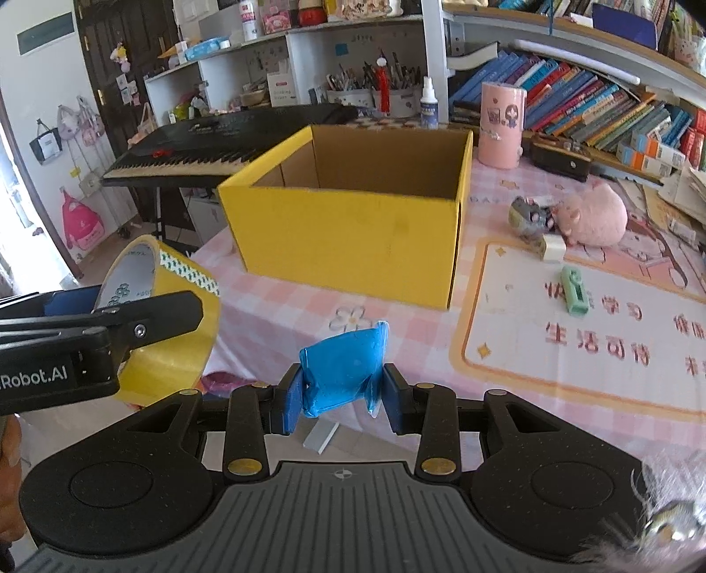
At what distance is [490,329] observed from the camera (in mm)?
286

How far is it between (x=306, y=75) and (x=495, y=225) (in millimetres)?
748

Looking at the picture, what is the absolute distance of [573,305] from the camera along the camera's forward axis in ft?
0.90

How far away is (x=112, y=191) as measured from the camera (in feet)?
6.51

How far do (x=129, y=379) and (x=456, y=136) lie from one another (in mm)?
431

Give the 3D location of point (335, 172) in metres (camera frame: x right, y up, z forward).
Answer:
(-0.008, 0.180, 0.469)

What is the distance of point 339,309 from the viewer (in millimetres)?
329

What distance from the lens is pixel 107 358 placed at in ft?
0.24

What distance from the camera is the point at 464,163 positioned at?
0.29m

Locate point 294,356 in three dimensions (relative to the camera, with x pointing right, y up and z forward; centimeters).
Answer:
(-5.0, -6.9, 35.0)

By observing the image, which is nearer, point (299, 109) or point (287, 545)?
point (287, 545)

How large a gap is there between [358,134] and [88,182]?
234.8 cm

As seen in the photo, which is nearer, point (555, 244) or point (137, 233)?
point (555, 244)

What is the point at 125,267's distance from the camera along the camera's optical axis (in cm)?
16.9

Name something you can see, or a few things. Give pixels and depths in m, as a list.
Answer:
- pink plush toy (591, 214): 0.320 m
- box (349, 238): 0.290 m
- crumpled blue packet (342, 370): 0.129 m

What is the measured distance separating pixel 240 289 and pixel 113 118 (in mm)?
2319

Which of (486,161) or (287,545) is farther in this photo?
(486,161)

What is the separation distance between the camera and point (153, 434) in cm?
6.0
